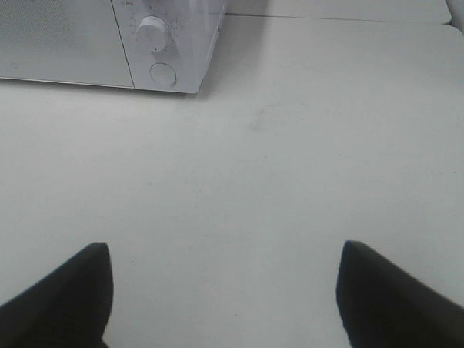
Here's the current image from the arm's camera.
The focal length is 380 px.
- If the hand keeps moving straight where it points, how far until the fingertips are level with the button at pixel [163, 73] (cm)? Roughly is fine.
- 42cm
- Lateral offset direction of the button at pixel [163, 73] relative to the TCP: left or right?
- left
